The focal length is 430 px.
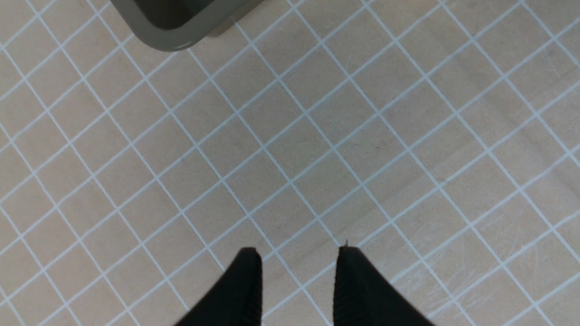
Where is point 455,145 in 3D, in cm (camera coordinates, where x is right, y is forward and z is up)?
(13.6, 35.8, 1.4)

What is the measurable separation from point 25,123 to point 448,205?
39.6 centimetres

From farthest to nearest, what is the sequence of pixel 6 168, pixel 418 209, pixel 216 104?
pixel 6 168
pixel 216 104
pixel 418 209

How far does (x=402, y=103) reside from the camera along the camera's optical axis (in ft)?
1.20

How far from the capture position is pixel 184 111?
0.39m

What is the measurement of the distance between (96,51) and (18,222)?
0.18 metres

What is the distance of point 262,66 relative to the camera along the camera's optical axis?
385 mm

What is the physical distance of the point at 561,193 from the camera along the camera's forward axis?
0.34 metres

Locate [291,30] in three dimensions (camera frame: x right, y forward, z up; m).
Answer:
(0.002, 0.382, 0.116)

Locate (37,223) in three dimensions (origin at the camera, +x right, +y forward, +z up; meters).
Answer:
(-0.241, 0.414, -0.058)

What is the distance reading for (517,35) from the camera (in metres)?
0.35

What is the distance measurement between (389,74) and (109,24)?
261mm

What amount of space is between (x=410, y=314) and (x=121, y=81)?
383mm

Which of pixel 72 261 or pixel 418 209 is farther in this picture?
pixel 72 261

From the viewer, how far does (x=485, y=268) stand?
1.156 ft

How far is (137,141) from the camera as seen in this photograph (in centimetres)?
40.0

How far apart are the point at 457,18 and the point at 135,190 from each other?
12.52 inches

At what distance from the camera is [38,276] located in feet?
1.35

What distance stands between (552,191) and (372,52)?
183mm

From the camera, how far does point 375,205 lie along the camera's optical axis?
14.44 inches

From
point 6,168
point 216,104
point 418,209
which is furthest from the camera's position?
point 6,168

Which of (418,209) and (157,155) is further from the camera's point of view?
(157,155)

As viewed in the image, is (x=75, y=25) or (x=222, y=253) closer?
(x=222, y=253)
